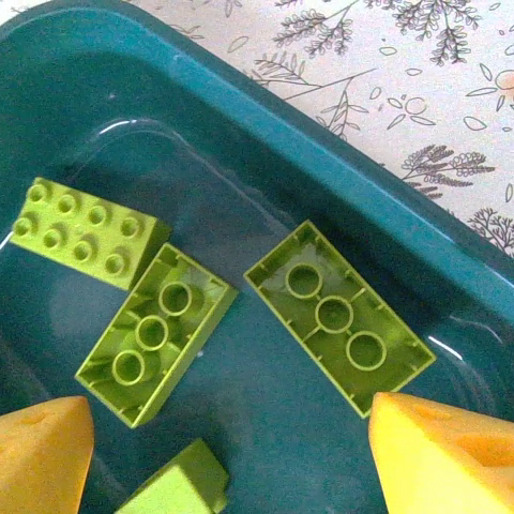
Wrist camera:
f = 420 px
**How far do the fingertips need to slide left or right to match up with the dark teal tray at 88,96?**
left 5.9 cm

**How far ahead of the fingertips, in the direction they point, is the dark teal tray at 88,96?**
11.9 cm

